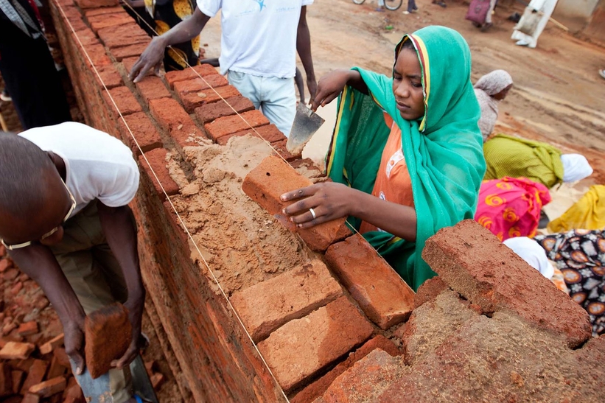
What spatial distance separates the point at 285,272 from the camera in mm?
1509

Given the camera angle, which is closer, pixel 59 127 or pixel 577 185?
pixel 59 127

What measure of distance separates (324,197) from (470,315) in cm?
52

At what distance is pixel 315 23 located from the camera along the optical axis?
9.70 metres

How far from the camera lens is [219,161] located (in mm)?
2006

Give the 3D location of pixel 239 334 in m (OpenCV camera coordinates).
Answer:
(-0.21, 0.42, 1.42)

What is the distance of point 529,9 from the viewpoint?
917 centimetres

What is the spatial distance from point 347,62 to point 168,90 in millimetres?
6031

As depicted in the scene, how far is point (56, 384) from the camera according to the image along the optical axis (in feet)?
9.27

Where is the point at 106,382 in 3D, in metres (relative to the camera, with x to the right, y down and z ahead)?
(-1.15, 1.05, 2.56)

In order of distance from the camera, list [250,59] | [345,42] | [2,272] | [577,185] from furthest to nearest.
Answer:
[345,42] → [577,185] → [2,272] → [250,59]

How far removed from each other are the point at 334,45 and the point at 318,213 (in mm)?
8028

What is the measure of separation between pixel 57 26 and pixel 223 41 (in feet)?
9.60

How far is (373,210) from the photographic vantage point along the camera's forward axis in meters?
1.46

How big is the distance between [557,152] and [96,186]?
4084 millimetres

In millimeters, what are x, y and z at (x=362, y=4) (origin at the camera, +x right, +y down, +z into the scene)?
(1611, -5373, 11265)

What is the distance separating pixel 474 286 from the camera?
1160 mm

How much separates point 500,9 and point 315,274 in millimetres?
11898

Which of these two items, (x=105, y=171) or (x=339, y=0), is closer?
(x=105, y=171)

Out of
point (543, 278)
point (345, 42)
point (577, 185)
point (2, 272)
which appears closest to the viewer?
point (543, 278)

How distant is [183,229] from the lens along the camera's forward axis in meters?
1.70

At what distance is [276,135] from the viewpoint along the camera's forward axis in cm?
214
